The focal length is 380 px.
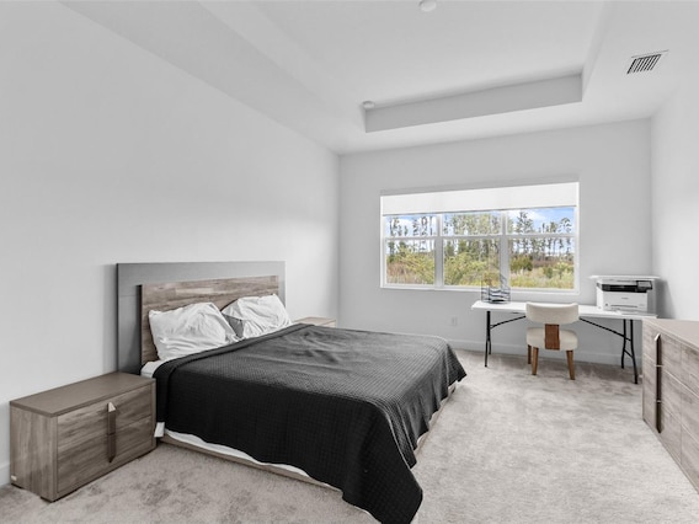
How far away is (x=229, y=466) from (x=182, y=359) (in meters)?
0.79

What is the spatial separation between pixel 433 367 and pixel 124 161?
104 inches

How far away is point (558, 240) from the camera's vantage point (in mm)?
4438

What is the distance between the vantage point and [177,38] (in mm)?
2689

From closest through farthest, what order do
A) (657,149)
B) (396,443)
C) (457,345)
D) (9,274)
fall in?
(396,443) < (9,274) < (657,149) < (457,345)

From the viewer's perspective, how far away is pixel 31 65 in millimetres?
2253

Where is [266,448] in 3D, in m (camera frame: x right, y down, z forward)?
(-0.44, 1.00, 2.07)

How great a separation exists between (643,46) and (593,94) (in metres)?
0.82

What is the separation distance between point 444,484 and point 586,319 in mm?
3079

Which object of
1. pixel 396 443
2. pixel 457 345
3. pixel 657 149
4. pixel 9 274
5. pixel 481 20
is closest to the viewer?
pixel 396 443

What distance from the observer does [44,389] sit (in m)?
2.31

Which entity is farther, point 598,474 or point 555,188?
point 555,188

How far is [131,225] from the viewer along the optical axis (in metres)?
2.81

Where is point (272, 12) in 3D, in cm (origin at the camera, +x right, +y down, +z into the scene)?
(-54, -176, 271)

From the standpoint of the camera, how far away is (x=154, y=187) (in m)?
2.98

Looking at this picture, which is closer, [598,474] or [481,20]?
[598,474]

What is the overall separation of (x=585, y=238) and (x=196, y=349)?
4147mm

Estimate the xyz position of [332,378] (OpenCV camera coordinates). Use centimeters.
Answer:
(-9, 69, 225)

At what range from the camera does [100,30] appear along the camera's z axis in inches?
102

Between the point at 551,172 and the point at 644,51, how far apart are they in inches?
70.1

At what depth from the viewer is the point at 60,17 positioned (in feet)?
7.82

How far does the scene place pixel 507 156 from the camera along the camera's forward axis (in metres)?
4.55
